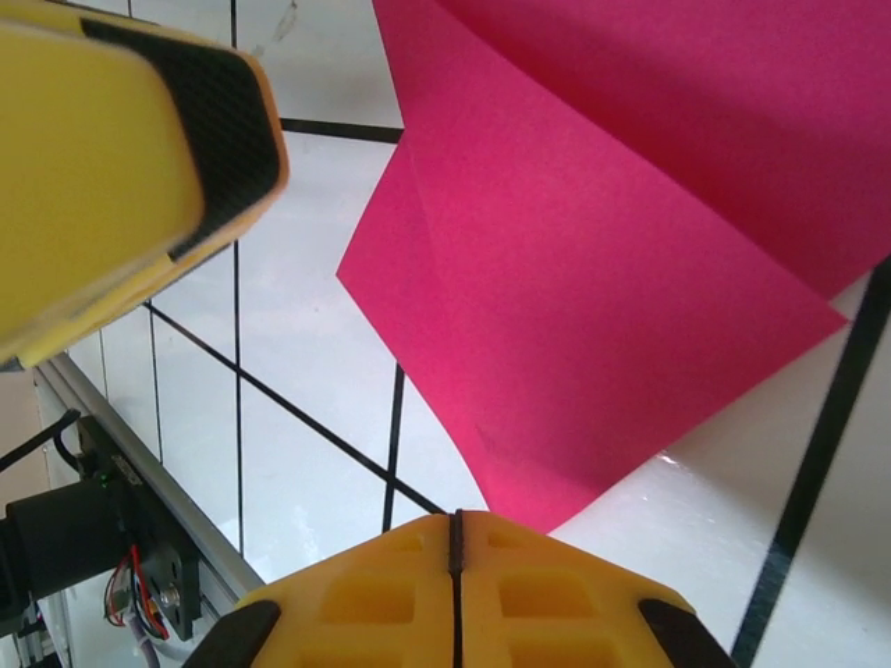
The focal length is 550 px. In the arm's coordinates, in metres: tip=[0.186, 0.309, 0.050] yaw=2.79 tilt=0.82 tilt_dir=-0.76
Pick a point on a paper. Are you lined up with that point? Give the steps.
Paper: at (574, 302)
Going straight down, the gripper lands at: (567, 481)
Gap right in the image ≈ 0.003 m
Gap up in the image ≈ 0.038 m
Image right, in the arm's axes = (cos(yaw), sin(yaw)) = (cos(2.79), sin(2.79)) = (-0.939, 0.344)
Image up, in the arm's axes = (-sin(yaw), cos(yaw)) = (-0.344, -0.939)
Move = gap right * image right + gap up * image up = 0.003 * (-0.939, 0.344) + 0.038 * (-0.344, -0.939) = (-0.016, -0.035) m
Target = tip + move = (0.186, 0.309) + (-0.016, -0.035) = (0.170, 0.274) m
Distance to move = sqrt((-0.016)^2 + (-0.035)^2) = 0.038 m
Lined up (within 0.02 m)? 0.038 >= 0.02, so no
